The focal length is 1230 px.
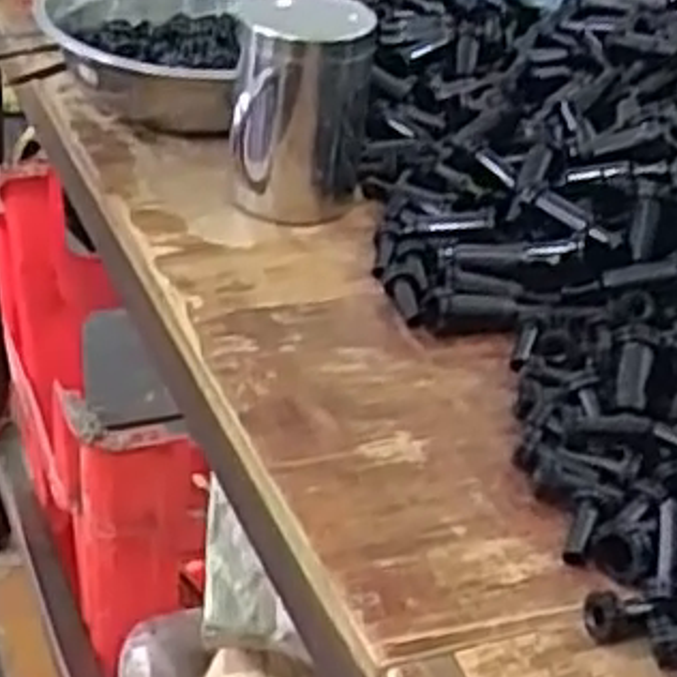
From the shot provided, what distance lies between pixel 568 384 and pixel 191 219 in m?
0.250

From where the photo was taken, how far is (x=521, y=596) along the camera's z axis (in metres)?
0.503

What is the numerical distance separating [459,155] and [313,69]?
0.134m

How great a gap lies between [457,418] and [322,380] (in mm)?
67

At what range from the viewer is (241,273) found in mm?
677

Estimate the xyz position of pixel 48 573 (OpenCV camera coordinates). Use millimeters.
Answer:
(-293, 237, 1230)

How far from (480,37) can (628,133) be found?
20.7 centimetres

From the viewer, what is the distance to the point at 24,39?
90.0 cm

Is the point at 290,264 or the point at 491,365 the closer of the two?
the point at 491,365

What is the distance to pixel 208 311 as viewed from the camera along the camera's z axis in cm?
64.2

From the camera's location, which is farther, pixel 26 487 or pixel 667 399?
pixel 26 487

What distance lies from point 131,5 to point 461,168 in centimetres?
30.8

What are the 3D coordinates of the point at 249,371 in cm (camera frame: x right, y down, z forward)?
(-4.4, 1.6, 60.2)

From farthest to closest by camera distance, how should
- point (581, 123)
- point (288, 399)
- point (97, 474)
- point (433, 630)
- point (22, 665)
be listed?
point (22, 665) → point (97, 474) → point (581, 123) → point (288, 399) → point (433, 630)

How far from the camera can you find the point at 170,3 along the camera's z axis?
905mm

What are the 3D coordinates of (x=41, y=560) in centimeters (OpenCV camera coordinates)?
(-30.2, 22.6, 124.3)

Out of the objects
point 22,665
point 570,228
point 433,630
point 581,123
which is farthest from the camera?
point 22,665

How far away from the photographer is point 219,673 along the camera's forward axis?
3.343ft

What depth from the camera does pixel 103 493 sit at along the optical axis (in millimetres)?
980

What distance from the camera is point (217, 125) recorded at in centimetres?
79.4

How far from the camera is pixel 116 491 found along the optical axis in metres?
0.973

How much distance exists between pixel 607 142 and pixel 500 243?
124 mm
